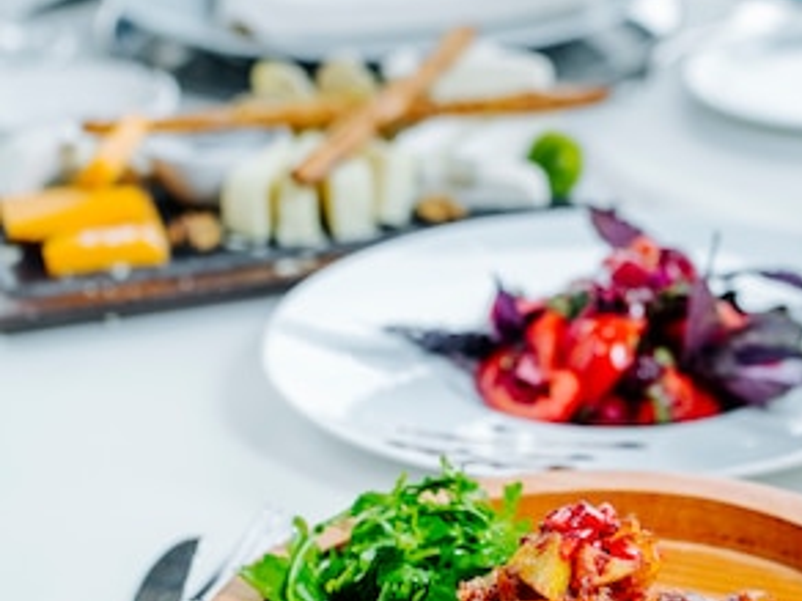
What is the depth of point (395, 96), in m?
1.821
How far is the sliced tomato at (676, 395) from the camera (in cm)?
151.5
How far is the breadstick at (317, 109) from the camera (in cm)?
184.6
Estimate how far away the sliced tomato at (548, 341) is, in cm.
153.1
